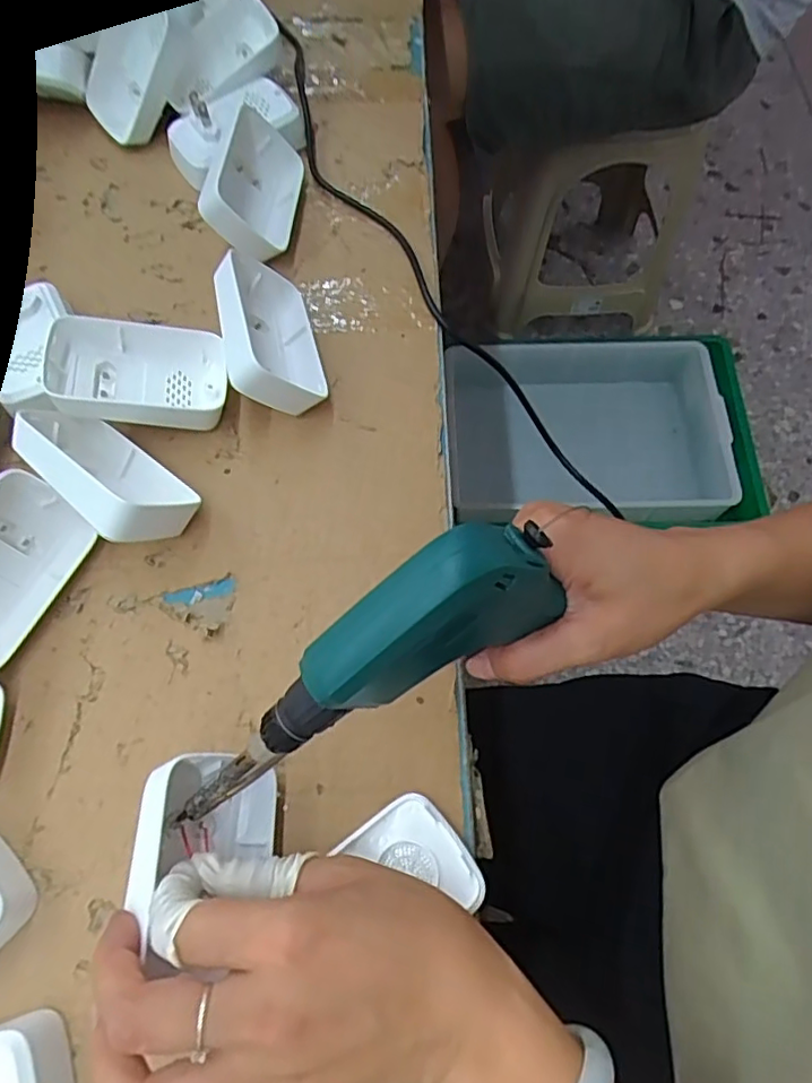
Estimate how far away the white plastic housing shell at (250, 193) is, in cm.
43.3
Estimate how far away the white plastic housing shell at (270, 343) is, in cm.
38.7
